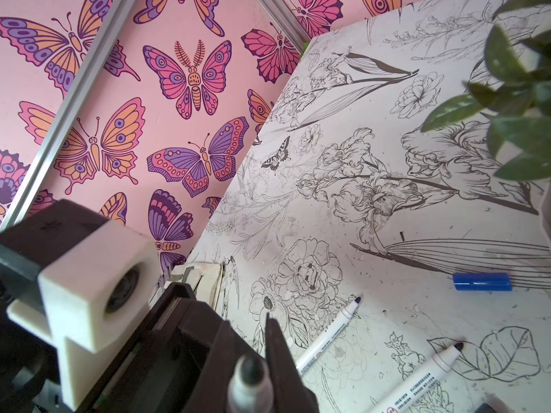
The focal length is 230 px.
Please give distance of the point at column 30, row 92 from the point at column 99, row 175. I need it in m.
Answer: 0.195 meters
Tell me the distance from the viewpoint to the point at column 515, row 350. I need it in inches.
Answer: 7.8 inches
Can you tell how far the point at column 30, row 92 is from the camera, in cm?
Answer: 41.2 centimeters
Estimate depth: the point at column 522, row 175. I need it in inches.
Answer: 4.1 inches
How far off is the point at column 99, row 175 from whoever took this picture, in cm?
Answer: 52.0 centimeters
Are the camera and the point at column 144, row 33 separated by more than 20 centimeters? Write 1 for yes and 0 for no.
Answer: 1
